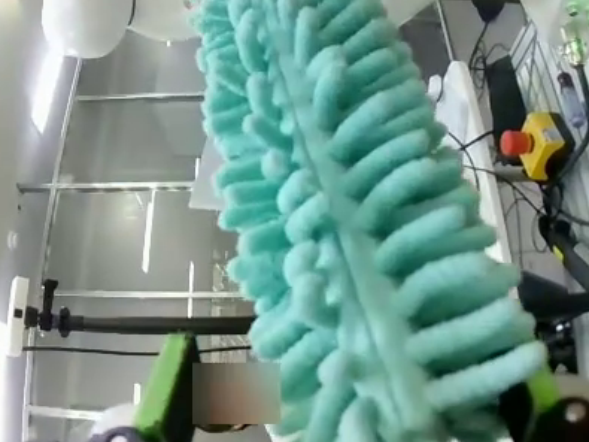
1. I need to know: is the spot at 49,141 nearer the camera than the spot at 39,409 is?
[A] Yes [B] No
[B]
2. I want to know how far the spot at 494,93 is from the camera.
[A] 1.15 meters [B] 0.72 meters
[B]
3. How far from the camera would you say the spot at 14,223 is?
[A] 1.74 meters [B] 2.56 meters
[B]
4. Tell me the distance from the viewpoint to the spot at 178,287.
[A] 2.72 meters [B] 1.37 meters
[A]
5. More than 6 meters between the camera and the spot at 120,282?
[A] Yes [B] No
[B]
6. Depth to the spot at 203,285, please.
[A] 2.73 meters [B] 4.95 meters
[A]
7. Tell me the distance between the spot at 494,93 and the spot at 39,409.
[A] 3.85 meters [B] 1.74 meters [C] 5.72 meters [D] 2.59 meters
[D]
